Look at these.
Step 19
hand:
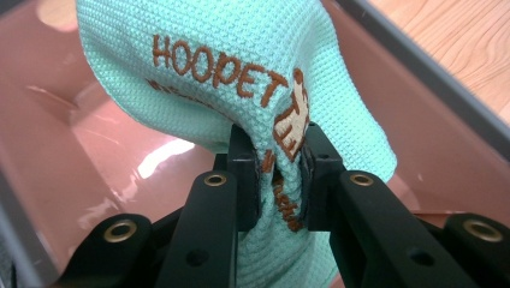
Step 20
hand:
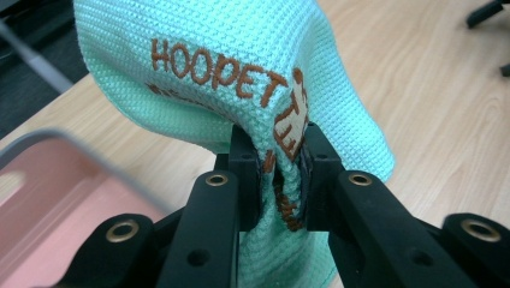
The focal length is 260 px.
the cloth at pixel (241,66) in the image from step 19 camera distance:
0.081 m
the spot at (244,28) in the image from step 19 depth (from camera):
0.080 m
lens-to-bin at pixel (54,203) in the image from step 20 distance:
0.288 m
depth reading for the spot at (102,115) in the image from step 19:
0.213 m
